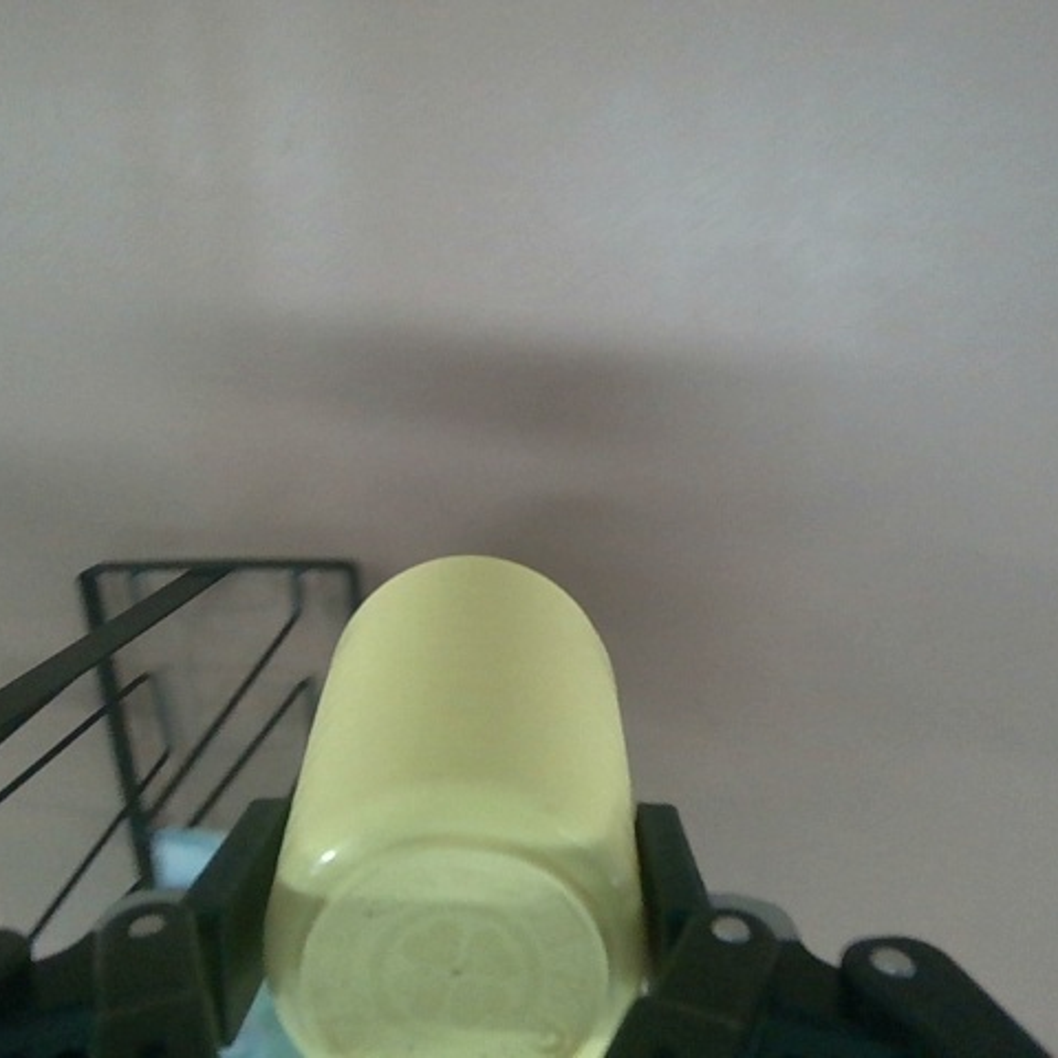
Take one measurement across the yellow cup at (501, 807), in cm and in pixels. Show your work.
True size ≈ 5.7 cm
Endpoints: (294, 807), (631, 807)
Size in pixels = 631 - 294 = 337 px
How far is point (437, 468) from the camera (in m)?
0.362
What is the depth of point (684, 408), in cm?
34.2
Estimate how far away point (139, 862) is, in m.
0.430
